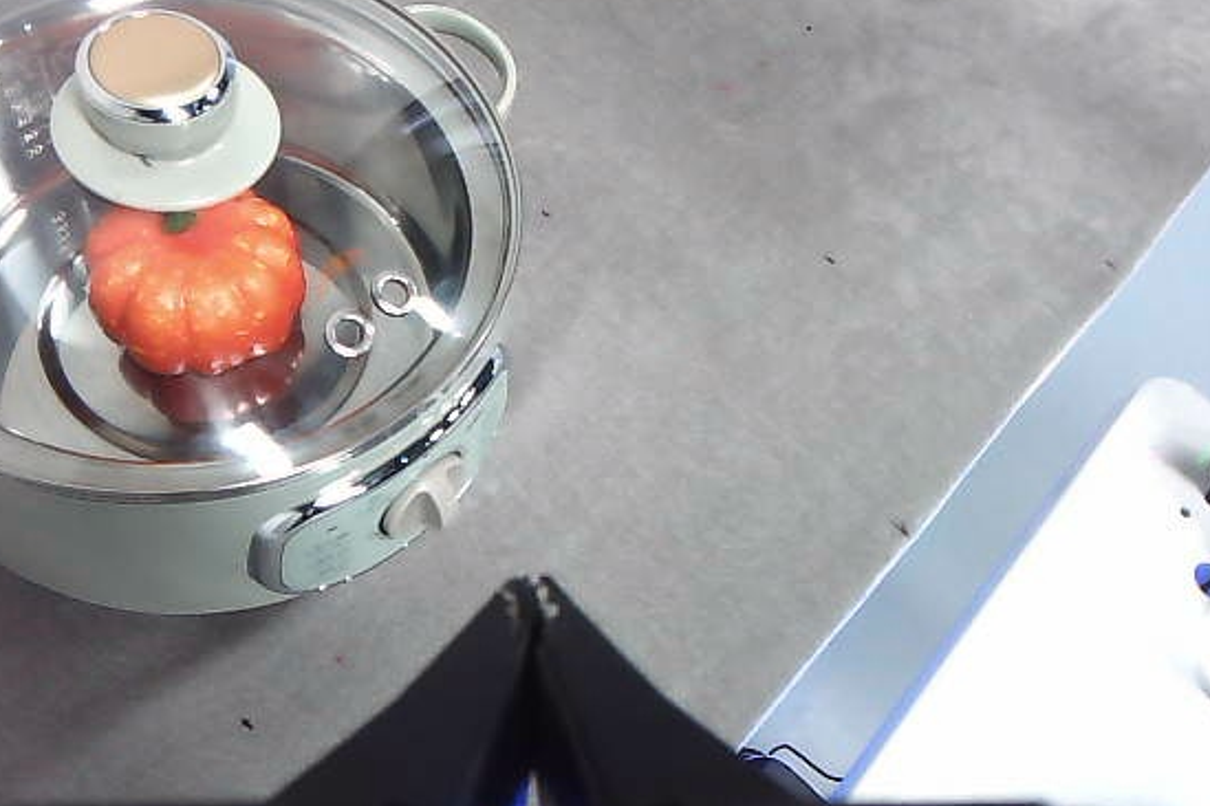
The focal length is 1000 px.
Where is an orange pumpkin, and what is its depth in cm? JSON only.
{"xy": [197, 291], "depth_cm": 35.0}
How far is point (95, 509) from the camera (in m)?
0.313
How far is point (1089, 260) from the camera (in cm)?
60.3
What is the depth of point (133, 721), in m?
0.402
